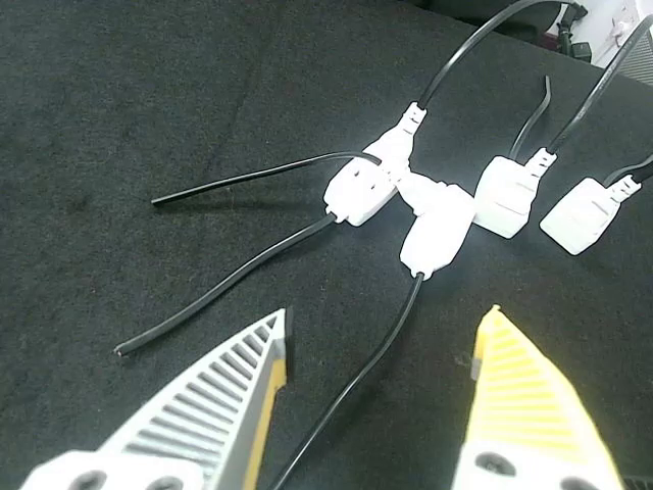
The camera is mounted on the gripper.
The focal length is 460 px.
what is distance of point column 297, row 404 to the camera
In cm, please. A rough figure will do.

21 centimetres

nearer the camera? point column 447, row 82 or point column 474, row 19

point column 447, row 82

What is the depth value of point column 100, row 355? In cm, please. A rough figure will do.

20 centimetres

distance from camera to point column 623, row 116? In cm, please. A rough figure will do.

37 centimetres

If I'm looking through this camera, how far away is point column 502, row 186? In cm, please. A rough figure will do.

27 centimetres

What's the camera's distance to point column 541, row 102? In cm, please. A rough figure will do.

35 centimetres

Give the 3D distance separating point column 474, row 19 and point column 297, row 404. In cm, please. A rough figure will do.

38 centimetres

